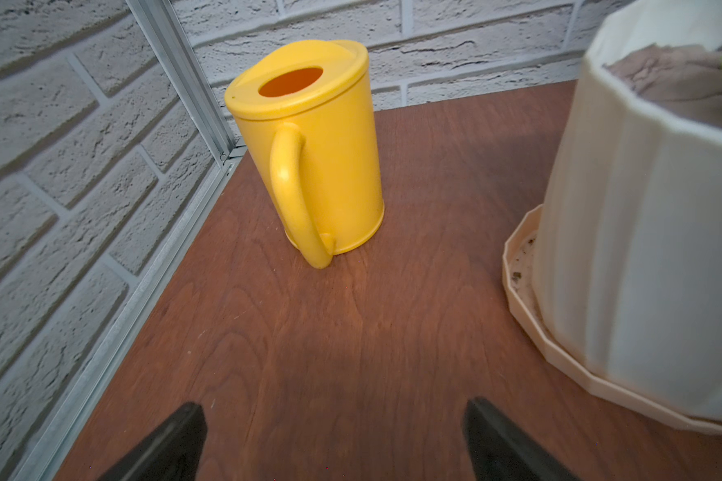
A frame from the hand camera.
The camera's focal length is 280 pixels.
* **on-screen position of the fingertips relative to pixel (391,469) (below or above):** above
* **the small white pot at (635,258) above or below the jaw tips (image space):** above
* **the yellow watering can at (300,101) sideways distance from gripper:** left by 0.8 inches
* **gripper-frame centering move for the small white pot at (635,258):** right by 3.6 inches; up by 1.9 inches
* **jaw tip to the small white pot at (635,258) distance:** 4.1 inches
